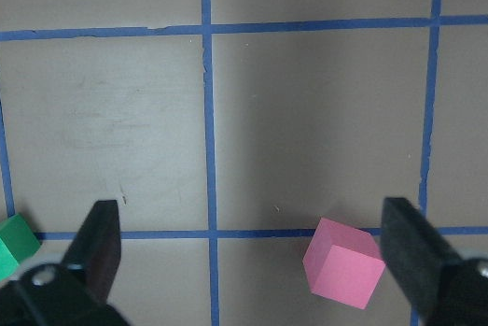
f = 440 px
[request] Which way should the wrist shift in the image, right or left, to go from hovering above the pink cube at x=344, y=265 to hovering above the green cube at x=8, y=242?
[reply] Left.
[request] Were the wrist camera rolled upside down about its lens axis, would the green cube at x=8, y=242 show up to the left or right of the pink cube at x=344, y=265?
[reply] Right.
